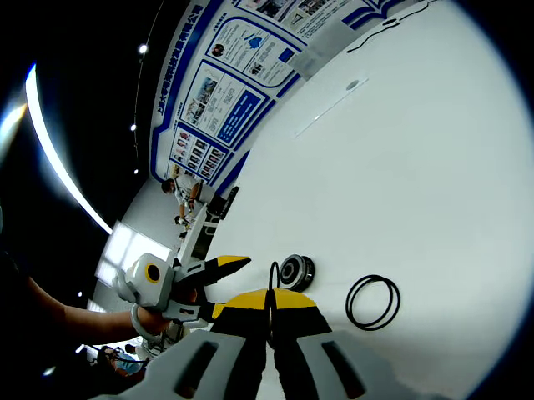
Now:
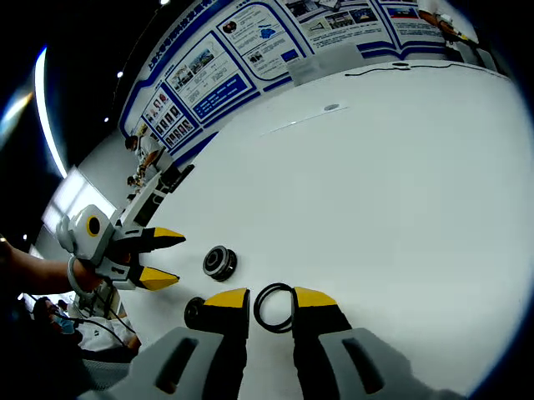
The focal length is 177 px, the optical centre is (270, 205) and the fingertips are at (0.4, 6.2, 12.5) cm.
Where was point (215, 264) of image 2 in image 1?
[293, 275]
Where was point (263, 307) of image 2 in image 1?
[355, 305]
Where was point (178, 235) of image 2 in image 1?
[243, 257]
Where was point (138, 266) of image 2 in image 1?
[207, 303]
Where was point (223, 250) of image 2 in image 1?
[297, 258]
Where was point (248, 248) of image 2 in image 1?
[323, 249]
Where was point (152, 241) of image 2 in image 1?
[217, 272]
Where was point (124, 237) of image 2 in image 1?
[187, 275]
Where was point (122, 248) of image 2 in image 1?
[186, 286]
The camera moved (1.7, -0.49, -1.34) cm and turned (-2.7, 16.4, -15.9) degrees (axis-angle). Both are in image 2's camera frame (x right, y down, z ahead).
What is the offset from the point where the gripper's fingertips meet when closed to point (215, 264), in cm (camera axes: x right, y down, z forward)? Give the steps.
In image 1: (293, 275)
Lens distortion: small
Corrected for the turn = (293, 275) rotated by (2.7, -16.4, 15.9) degrees = (224, 263)
Disparity in x = 224 - 215 = 9 px, too small to triangulate
Depth ~ 19.1 cm
Right of the camera ~ -6.4 cm
Down from the camera ~ 6.9 cm
Offset = (right, down, depth) - fingertips = (-6.4, 6.9, 19.1) - (0.4, 6.2, 12.5) = (-6.8, 0.7, 6.6) cm
Between the fingers? no
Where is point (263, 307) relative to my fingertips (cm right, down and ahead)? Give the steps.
In image 1: (355, 305)
Lens distortion: too large to triangulate
Depth ~ 14.6 cm
Right of the camera ~ -0.7 cm
Down from the camera ~ 9.6 cm
Offset = (right, down, depth) - fingertips = (-0.7, 9.6, 14.6) - (0.4, 6.2, 12.5) = (-1.1, 3.4, 2.1) cm
Between the fingers? no
